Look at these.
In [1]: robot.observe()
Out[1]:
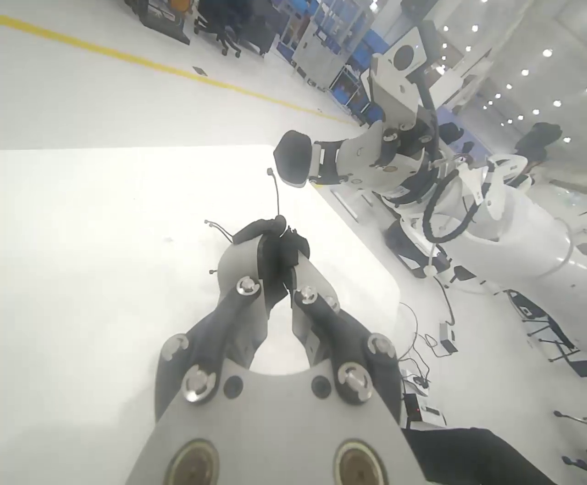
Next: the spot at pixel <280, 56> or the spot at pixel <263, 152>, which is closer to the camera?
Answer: the spot at pixel <263, 152>
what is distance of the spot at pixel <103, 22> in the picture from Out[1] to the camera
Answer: 161 cm
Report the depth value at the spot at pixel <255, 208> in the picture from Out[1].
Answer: 44 cm
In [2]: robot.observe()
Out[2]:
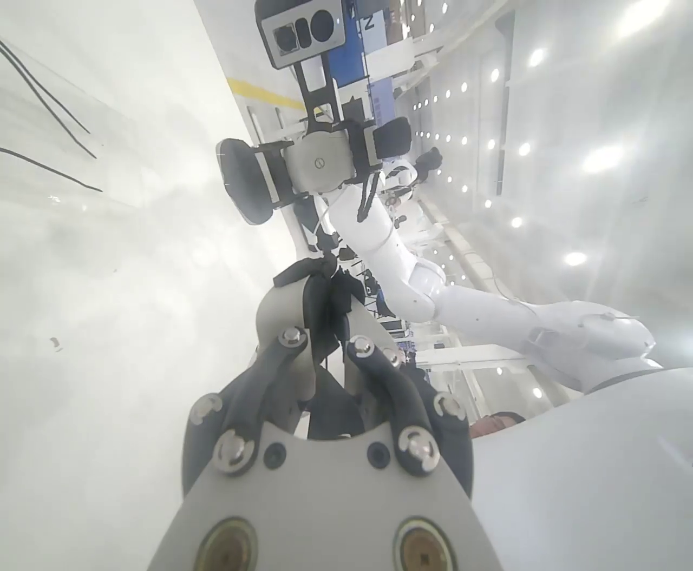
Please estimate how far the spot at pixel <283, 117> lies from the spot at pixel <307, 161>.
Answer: 301 cm
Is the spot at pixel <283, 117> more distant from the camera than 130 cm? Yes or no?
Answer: yes
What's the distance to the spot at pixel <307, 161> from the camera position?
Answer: 21 cm
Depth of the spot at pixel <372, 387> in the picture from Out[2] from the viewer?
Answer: 8 cm
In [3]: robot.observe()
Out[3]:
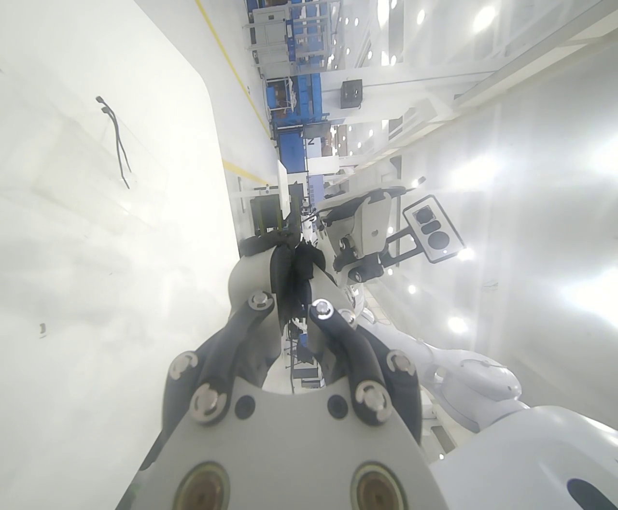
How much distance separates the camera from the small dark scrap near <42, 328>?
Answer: 18 cm
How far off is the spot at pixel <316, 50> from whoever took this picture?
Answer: 433 cm
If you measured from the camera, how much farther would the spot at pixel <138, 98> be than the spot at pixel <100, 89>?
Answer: 6 cm
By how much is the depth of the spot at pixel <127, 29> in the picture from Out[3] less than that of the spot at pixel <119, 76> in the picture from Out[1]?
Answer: 109 cm
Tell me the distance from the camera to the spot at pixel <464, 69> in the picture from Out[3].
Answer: 382 cm
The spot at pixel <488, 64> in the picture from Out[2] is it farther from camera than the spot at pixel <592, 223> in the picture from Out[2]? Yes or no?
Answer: yes
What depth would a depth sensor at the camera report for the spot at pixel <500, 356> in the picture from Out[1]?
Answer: 224 cm
